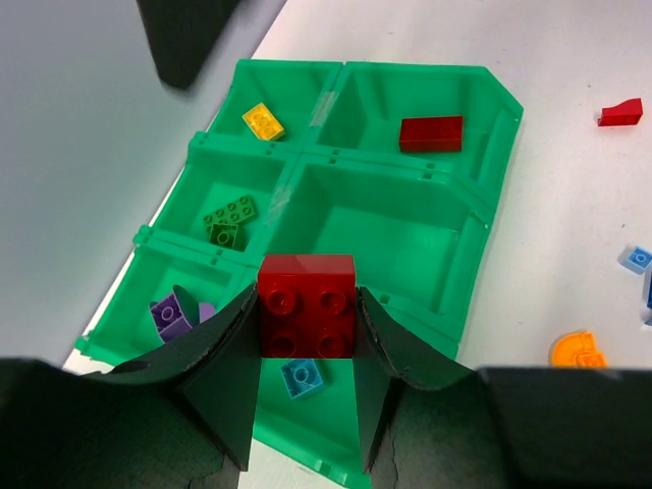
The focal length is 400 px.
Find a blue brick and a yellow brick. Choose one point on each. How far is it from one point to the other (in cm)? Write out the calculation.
Blue brick: pixel (302, 376), depth ≈ 35.4 cm
Yellow brick: pixel (259, 117), depth ≈ 50.9 cm
Difference across the image ≈ 28.7 cm
Depth difference = 50.9 − 35.4 = 15.5 cm
Straight-line distance = √(difference across the image² + depth difference²) = √(28.7² + 15.5²) = 32.6 cm
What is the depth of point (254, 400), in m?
0.119
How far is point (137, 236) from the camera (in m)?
0.403
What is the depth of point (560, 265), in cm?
34.5
